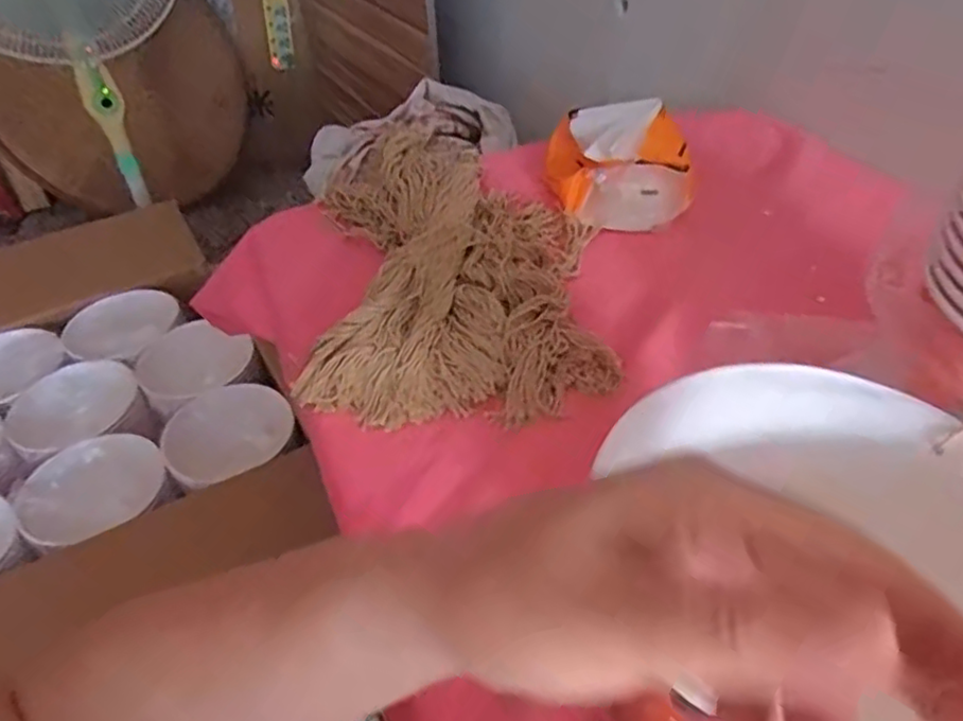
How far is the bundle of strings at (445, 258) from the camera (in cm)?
55.7
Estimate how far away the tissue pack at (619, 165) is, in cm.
63.3
